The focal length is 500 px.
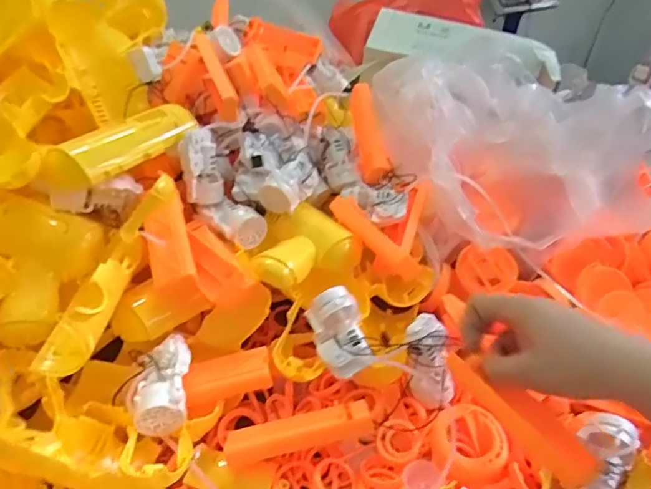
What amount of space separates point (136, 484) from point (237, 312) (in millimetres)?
154

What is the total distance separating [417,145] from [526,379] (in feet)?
0.874

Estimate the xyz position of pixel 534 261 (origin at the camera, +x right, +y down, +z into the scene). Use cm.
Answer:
(21.4, 1.7, 50.8)

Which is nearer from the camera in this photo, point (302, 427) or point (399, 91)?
point (302, 427)

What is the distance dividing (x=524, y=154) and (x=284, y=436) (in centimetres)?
36.4

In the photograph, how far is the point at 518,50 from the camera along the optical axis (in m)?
0.742

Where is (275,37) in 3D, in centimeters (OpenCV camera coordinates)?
(-6.6, -27.5, 65.8)

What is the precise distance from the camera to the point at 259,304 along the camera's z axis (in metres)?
0.424

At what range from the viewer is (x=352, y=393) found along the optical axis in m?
0.423

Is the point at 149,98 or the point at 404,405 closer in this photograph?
the point at 404,405

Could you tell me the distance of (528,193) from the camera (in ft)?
1.741

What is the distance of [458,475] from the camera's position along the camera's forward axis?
1.167 ft

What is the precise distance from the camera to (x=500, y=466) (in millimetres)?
360

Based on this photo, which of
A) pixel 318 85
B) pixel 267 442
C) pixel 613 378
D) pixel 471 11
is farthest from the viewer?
pixel 471 11

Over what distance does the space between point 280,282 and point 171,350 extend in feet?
0.327

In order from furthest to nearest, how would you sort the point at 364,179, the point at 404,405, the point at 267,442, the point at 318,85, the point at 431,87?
the point at 318,85 → the point at 364,179 → the point at 431,87 → the point at 404,405 → the point at 267,442

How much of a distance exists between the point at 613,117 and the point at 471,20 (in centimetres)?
58.9

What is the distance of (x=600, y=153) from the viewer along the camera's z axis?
51.5 cm

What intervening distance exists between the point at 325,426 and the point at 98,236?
0.814ft

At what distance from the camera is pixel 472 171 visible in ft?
1.762

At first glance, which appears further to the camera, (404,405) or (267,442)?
(404,405)

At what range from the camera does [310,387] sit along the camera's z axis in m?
0.433

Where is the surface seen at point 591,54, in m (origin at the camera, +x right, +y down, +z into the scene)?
(1.051, -0.751, 1.960)
